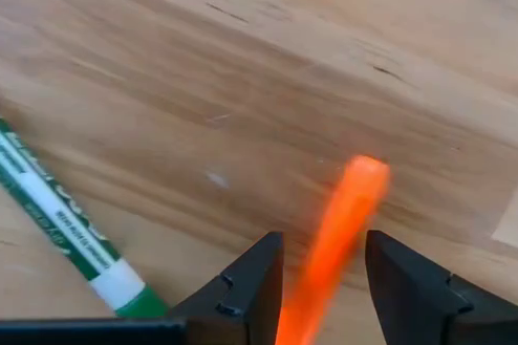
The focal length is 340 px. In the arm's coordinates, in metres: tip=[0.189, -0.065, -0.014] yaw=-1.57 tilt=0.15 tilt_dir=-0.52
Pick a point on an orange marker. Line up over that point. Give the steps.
Orange marker: at (333, 243)
Going straight down, the gripper lands at: (327, 241)
Error right in the picture ≈ 0.003 m
Error up in the picture ≈ -0.001 m
Picture right, in the arm's axes = (cos(yaw), sin(yaw)) = (cos(-1.57), sin(-1.57)) = (0.001, -1.000)
Picture up, in the arm's axes = (-sin(yaw), cos(yaw)) = (1.000, 0.001)
Move = error right * picture right + error up * picture up = 0.003 * (0.001, -1.000) + (-0.001) * (1.000, 0.001) = (-0.001, -0.003) m
Target = tip + move = (0.189, -0.065) + (-0.001, -0.003) = (0.188, -0.068) m
Length of the move = sqrt((-0.001)^2 + (-0.003)^2) = 0.003 m
Lined up to begin with (within 0.02 m)? 0.003 < 0.02, so yes
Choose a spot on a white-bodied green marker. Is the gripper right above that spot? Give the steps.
White-bodied green marker: at (50, 210)
Going straight down, the gripper lands at: (327, 241)
Error right in the picture ≈ -0.078 m
Error up in the picture ≈ 0.015 m
Picture right, in the arm's axes = (cos(yaw), sin(yaw)) = (cos(-1.57), sin(-1.57)) = (0.001, -1.000)
Picture up, in the arm's axes = (-sin(yaw), cos(yaw)) = (1.000, 0.001)
Move = error right * picture right + error up * picture up = -0.078 * (0.001, -1.000) + 0.015 * (1.000, 0.001) = (0.015, 0.078) m
Target = tip + move = (0.189, -0.065) + (0.015, 0.078) = (0.204, 0.013) m
Length of the move = sqrt(0.015^2 + 0.078^2) = 0.079 m
Lined up (within 0.02 m)? 0.079 >= 0.02, so no
